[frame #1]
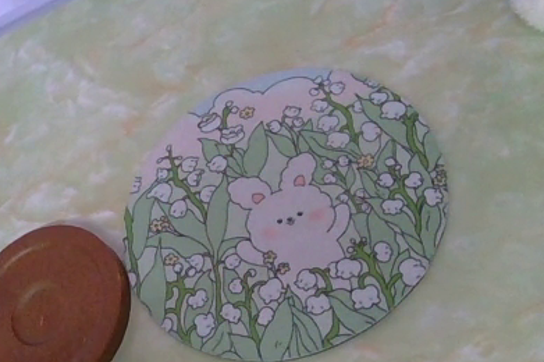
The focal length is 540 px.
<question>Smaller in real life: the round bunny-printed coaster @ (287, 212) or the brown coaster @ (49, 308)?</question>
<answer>the brown coaster</answer>
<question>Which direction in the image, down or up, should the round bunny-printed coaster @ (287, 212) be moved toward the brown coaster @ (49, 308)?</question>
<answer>down</answer>
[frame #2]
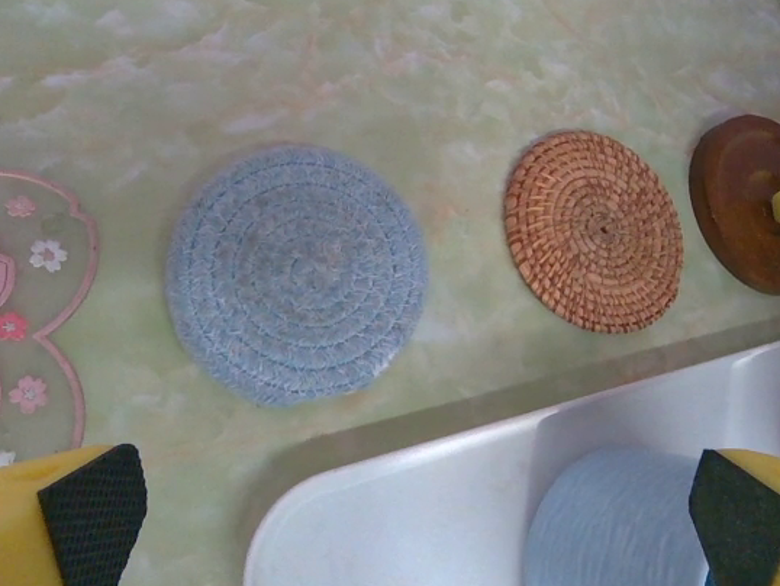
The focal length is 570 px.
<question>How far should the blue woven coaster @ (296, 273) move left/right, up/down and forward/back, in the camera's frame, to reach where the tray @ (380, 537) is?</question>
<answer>right 3.4 cm, down 10.2 cm, back 1.1 cm</answer>
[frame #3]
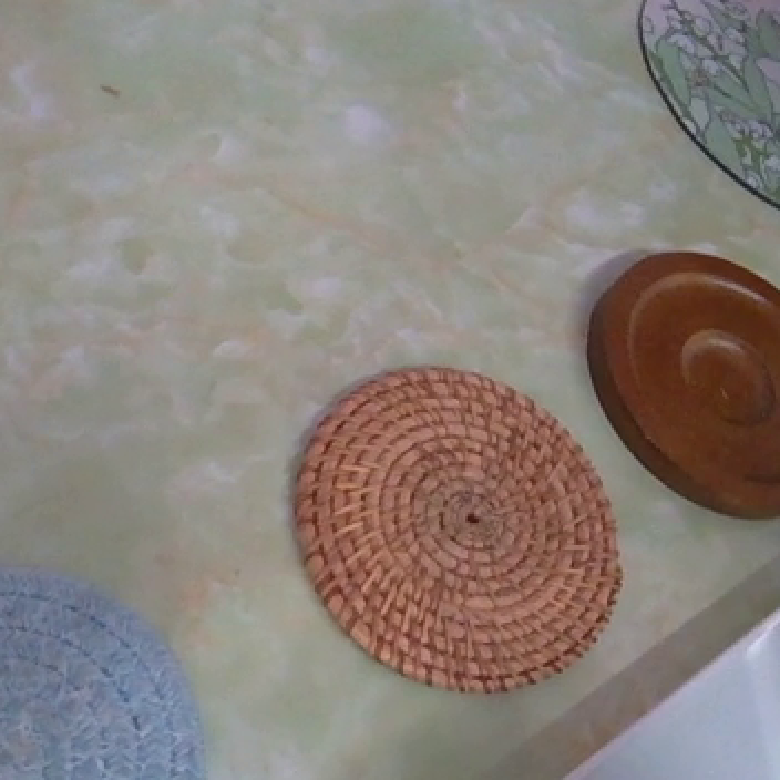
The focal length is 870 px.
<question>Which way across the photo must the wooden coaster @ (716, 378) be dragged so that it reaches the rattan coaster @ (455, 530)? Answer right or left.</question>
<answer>left</answer>
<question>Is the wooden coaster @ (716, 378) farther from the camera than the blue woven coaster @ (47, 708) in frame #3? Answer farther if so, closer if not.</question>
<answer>farther</answer>
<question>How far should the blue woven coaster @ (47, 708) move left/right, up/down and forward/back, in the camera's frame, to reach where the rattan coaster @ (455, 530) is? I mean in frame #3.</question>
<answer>right 10.6 cm, up 4.1 cm, forward 5.6 cm</answer>
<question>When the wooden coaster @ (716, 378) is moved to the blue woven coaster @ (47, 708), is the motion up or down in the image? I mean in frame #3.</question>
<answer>down</answer>
